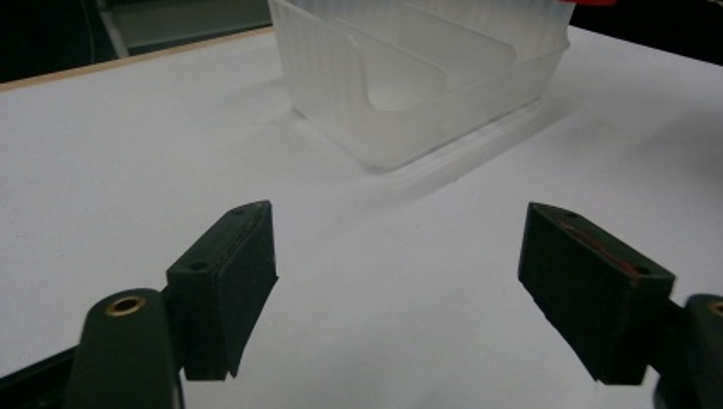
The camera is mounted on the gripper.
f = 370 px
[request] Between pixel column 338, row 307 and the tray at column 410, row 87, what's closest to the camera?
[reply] Pixel column 338, row 307.
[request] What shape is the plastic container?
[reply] Roughly rectangular, like an open box
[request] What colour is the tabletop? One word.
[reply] White
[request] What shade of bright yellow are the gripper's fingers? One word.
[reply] Black
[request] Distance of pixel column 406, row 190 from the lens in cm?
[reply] 25.0 centimetres.
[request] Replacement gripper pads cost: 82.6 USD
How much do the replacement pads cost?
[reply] The replacement gripper pads cost 82.6 USD.
